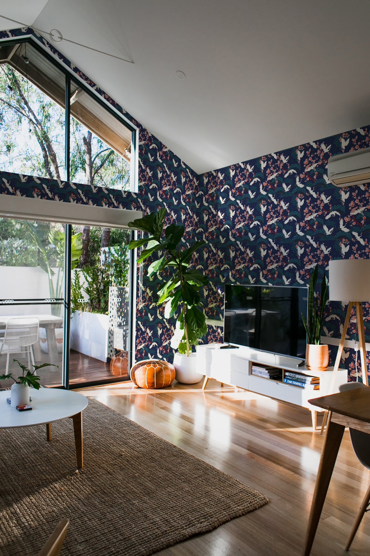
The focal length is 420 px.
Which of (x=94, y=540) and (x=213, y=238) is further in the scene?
(x=213, y=238)

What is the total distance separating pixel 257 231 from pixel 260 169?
0.72m

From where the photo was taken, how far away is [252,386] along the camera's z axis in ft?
14.2

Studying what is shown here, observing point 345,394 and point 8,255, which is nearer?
point 345,394

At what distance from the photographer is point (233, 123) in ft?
14.7

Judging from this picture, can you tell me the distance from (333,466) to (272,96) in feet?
10.6

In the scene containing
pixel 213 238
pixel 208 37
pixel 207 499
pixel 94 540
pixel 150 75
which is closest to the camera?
pixel 94 540

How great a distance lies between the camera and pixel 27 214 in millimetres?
4445

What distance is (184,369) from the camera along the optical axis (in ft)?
17.1

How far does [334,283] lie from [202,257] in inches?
98.0

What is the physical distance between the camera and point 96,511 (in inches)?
92.0

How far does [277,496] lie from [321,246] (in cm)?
249

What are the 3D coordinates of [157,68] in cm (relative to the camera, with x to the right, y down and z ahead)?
(-27, -208, 414)

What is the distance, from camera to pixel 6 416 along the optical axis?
107 inches

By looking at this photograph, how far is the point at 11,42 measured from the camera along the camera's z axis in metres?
4.51

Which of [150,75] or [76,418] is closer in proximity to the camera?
[76,418]

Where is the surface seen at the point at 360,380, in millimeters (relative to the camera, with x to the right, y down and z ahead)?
(1632, 946, 3857)

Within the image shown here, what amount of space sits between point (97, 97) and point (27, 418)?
397 centimetres

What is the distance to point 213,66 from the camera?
3.80m

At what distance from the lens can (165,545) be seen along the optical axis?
206 centimetres

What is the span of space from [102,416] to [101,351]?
134cm

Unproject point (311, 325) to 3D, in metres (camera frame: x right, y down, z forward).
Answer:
(1.22, 0.46, 4.04)

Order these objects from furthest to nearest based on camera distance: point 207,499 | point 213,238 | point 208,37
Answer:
point 213,238 > point 208,37 > point 207,499
